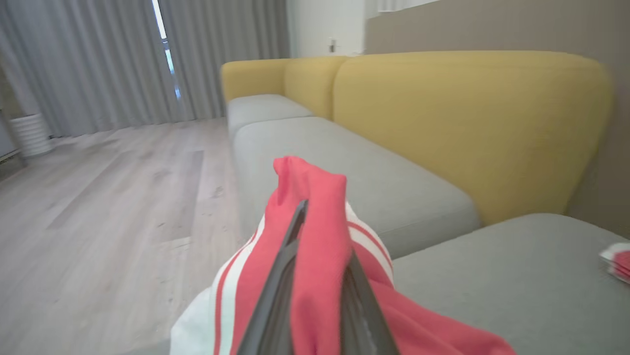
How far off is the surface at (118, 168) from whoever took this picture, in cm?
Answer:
175.7 centimetres.
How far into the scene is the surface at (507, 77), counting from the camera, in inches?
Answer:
22.1 inches.
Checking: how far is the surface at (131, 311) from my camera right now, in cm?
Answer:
74.1 centimetres.
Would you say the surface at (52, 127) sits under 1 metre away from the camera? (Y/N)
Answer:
N.
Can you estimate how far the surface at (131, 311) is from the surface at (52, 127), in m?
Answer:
3.272 metres.
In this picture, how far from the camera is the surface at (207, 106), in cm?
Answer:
315.2 centimetres.
